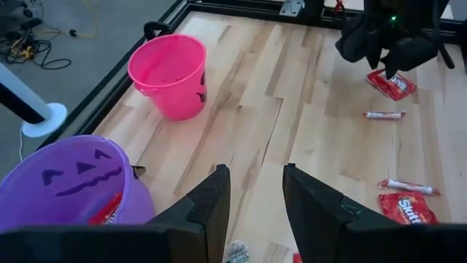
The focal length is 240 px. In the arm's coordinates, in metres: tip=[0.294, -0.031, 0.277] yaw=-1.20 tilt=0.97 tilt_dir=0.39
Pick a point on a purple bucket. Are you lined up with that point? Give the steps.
Purple bucket: at (59, 187)
Where the gripper would land if lowered straight down: (250, 261)
Offset right in the image ≈ -0.286 m
Offset up in the image ≈ 0.092 m
Image right, in the arm's axes = (cos(yaw), sin(yaw)) = (cos(-1.20), sin(-1.20)) = (0.362, -0.932)
Image up, in the arm's axes = (-sin(yaw), cos(yaw)) = (0.932, 0.362)
Move = offset right × image right + offset up × image up = -0.286 × (0.362, -0.932) + 0.092 × (0.932, 0.362) = (-0.018, 0.300) m
New position = tip + move = (0.294, -0.031) + (-0.018, 0.300) = (0.276, 0.269) m
Distance to move = √((-0.018)² + 0.300²) = 0.301 m
Lined up (within 0.02 m)? 0.301 ≥ 0.02, so no
